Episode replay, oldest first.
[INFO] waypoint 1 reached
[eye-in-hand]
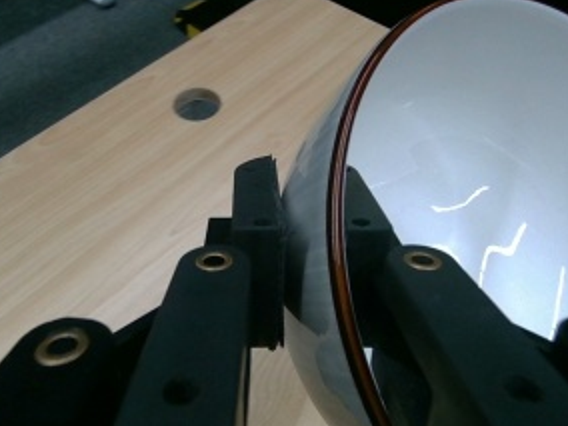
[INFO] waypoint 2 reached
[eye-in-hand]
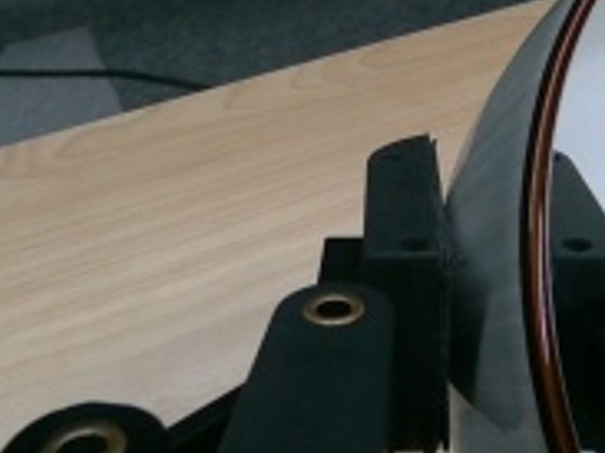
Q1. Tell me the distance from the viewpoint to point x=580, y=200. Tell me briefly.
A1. Point x=580, y=200 sits 9.1 cm from the camera.

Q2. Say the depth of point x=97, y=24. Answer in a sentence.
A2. The estimated depth of point x=97, y=24 from the camera is 140.7 cm.

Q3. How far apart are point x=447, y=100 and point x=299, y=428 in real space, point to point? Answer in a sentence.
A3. Point x=299, y=428 lies at a distance from point x=447, y=100 of about 39.2 cm.

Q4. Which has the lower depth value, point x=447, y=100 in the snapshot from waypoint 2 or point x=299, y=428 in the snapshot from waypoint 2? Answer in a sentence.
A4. From the camera's viewpoint, the closer of point x=447, y=100 in the snapshot from waypoint 2 and point x=299, y=428 in the snapshot from waypoint 2 is point x=299, y=428 in the snapshot from waypoint 2.

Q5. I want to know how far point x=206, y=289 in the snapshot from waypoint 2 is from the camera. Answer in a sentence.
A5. From where the picture was taken, point x=206, y=289 in the snapshot from waypoint 2 is about 36.0 cm away.

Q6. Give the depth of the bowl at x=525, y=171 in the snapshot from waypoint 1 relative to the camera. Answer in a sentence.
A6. The estimated depth of the bowl at x=525, y=171 in the snapshot from waypoint 1 from the camera is 17.8 cm.

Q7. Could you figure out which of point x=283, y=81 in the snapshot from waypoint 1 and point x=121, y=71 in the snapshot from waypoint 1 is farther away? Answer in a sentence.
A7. Between point x=283, y=81 in the snapshot from waypoint 1 and point x=121, y=71 in the snapshot from waypoint 1, the greater distance from the camera belongs to point x=121, y=71 in the snapshot from waypoint 1.

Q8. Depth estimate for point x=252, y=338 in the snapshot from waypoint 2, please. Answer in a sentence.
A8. Looking through the camera, point x=252, y=338 in the snapshot from waypoint 2 is about 34.5 cm away.

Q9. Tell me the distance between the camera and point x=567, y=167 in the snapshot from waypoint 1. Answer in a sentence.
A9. Seen from the camera, point x=567, y=167 in the snapshot from waypoint 1 lies at a depth of 17.5 cm.

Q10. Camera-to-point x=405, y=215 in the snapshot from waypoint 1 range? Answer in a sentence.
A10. The depth of point x=405, y=215 in the snapshot from waypoint 1 is 16.9 cm.

